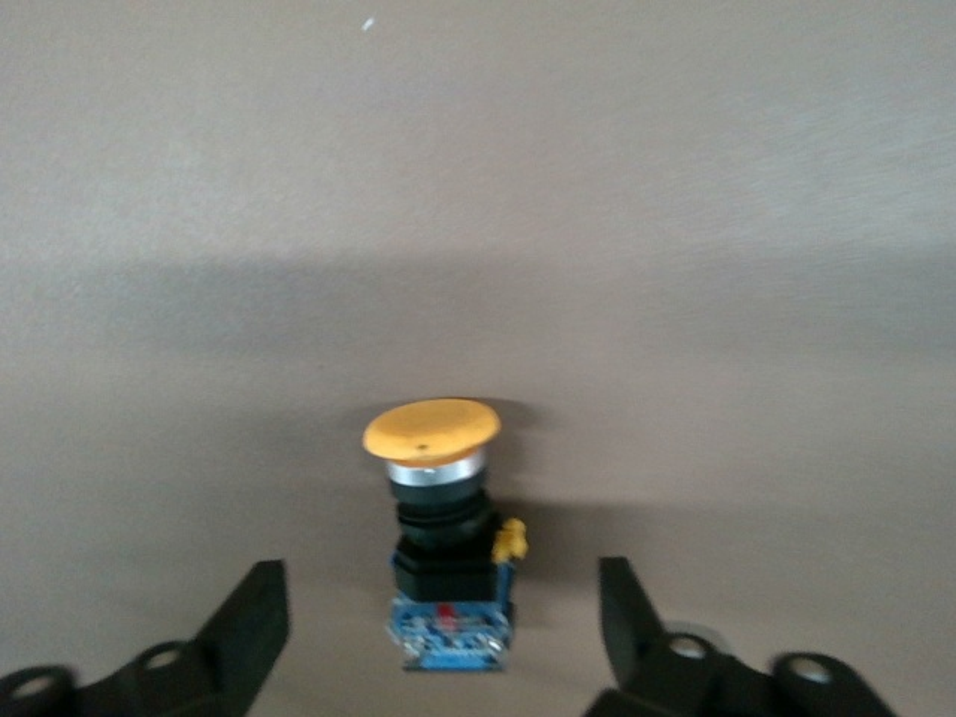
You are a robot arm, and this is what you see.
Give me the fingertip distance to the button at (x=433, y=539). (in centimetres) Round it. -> 1 cm.
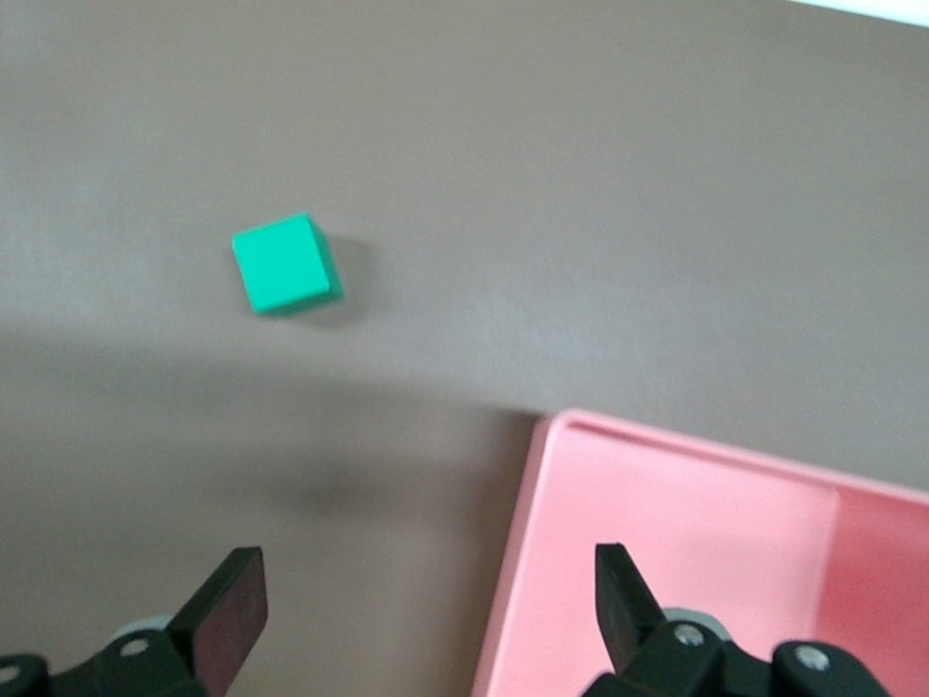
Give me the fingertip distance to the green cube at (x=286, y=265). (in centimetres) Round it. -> 23 cm.
